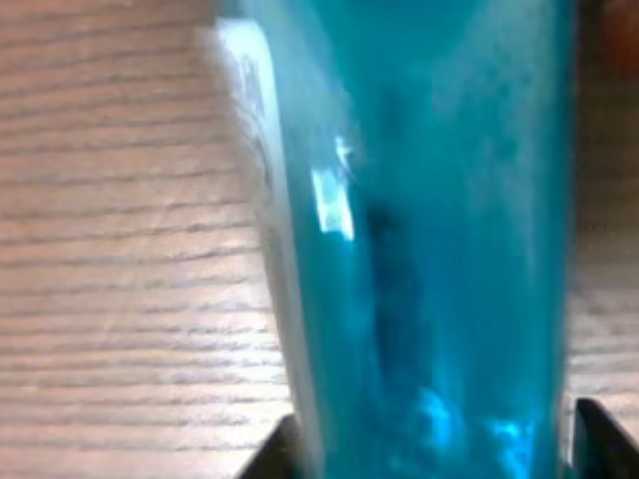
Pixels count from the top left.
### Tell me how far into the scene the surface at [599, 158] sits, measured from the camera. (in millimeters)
107 mm

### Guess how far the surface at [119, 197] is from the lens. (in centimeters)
13 cm

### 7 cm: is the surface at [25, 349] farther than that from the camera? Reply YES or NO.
YES

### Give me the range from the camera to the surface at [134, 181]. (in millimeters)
125 mm

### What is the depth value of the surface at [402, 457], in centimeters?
8 cm

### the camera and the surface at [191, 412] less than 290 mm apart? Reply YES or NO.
YES

